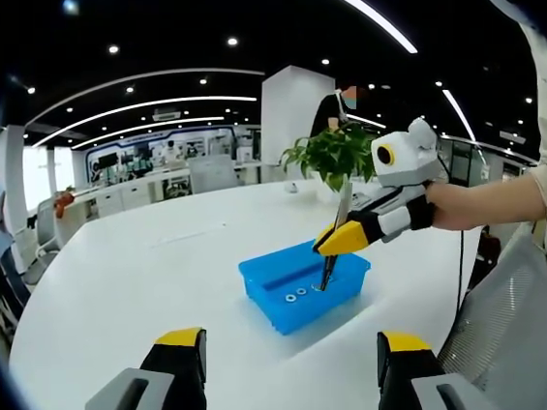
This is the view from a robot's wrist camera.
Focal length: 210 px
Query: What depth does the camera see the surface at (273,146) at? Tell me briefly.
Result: Estimated at 324.5 centimetres.
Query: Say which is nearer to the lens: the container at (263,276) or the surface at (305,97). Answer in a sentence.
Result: It looks like the container at (263,276) is nearer.
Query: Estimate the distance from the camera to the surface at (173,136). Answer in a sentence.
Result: The surface at (173,136) sits about 455.8 centimetres away.
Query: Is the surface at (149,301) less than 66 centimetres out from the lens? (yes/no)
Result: Yes.
